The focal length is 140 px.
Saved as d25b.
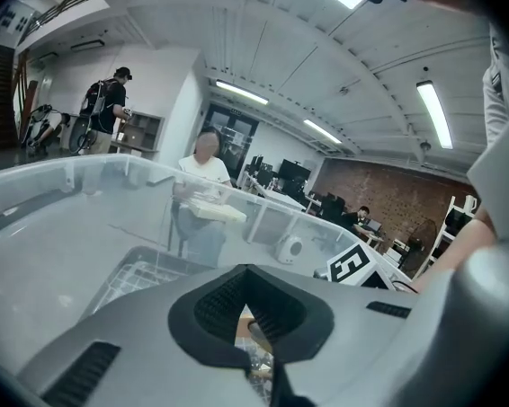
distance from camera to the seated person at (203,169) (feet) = 3.2
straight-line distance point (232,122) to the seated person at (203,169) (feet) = 12.4
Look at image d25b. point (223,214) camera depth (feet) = 1.0
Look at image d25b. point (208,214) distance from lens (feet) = 0.9
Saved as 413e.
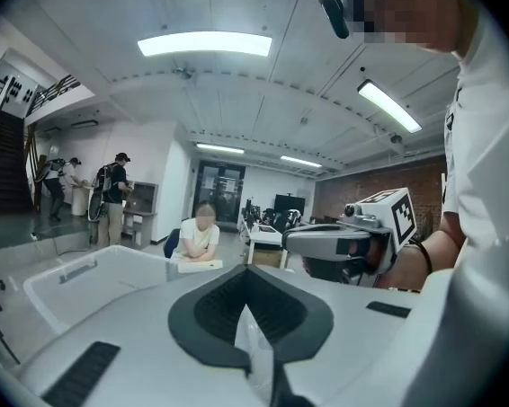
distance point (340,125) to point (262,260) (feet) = 9.2
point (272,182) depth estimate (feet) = 15.4
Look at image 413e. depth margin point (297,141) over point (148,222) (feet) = 2.8
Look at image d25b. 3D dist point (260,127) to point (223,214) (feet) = 14.8
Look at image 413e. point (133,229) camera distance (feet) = 6.7
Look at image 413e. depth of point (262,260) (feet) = 6.4
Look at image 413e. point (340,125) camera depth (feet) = 7.1
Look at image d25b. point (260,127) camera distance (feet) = 13.3
